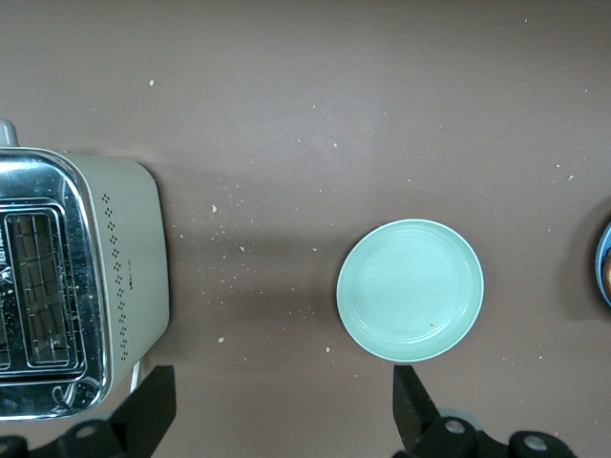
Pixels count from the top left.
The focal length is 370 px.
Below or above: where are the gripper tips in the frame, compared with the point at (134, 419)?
above
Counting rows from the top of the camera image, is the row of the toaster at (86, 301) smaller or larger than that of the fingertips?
smaller
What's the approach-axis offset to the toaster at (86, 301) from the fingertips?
156mm
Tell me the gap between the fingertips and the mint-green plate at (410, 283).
378mm
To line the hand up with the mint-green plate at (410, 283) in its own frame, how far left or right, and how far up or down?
right by 151mm, down by 38mm
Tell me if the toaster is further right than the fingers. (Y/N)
N
